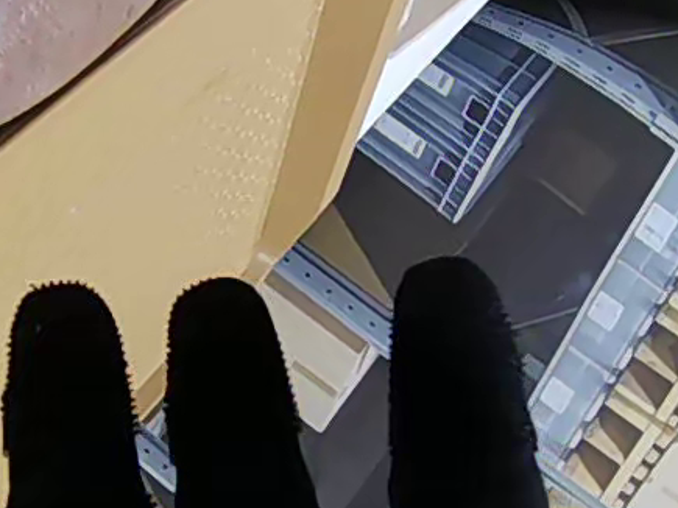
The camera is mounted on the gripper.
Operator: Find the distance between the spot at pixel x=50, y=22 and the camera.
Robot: I'd estimate 0.195 metres.
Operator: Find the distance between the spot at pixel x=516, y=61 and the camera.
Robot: I'd estimate 0.750 metres.
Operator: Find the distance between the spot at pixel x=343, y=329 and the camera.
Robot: I'd estimate 0.677 metres.
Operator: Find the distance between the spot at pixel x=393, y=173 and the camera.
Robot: I'd estimate 0.722 metres.
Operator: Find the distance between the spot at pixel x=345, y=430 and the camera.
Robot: I'd estimate 0.648 metres.
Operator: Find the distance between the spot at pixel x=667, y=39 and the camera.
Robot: I'd estimate 0.756 metres.
